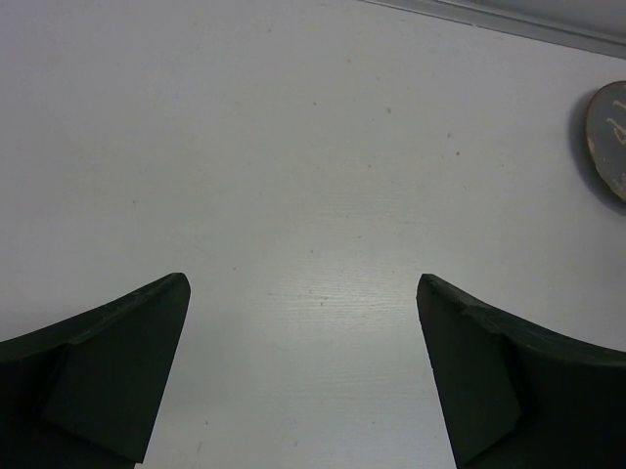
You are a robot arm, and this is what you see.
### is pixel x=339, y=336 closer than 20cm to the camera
nope

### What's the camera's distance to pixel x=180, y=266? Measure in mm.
387mm

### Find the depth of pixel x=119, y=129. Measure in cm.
40cm

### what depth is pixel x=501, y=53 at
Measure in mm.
553mm

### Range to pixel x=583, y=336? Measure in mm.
486mm

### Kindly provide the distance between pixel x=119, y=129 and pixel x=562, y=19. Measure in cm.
68cm

